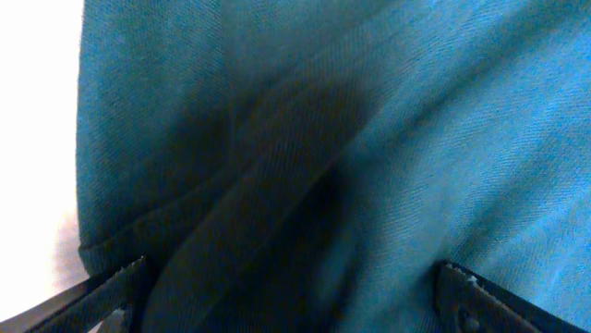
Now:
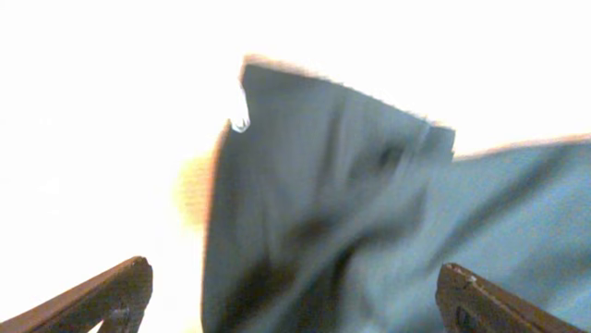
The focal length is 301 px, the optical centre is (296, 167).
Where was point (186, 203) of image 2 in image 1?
out of view
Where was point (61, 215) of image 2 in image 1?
out of view
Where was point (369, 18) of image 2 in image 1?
out of view
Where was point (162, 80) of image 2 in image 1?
out of view
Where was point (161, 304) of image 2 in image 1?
out of view
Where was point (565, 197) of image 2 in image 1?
out of view
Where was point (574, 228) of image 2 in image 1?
out of view
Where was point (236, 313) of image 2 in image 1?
out of view
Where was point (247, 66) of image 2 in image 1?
out of view
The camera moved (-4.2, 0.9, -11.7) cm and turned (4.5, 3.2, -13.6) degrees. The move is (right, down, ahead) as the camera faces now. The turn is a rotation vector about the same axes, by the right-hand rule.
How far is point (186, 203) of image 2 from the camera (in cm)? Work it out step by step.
Same point in image 1: out of view, so can't triangulate
Estimated depth ≈ 20.7 cm
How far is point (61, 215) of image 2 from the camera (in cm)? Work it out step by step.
Same point in image 1: out of view, so can't triangulate
Estimated depth ≈ 20.4 cm
